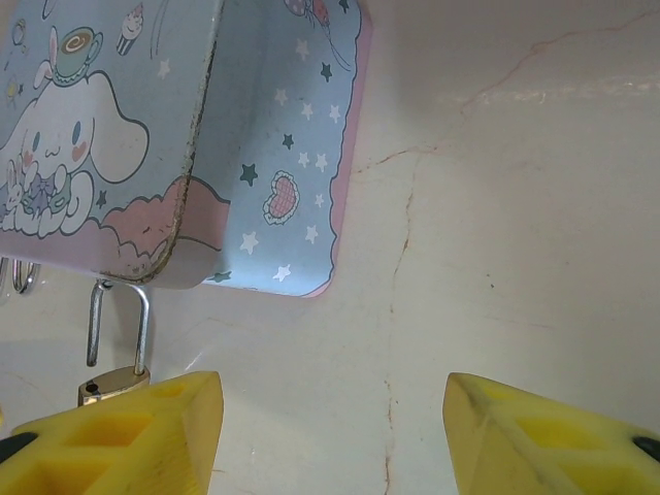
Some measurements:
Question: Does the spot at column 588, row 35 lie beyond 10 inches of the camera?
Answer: No.

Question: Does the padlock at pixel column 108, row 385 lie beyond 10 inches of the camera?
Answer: No.

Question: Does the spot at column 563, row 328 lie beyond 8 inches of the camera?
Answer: No.

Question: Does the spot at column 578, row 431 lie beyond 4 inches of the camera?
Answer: No.

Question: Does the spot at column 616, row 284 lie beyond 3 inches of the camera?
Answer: Yes.

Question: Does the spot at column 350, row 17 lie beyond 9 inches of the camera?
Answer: No.

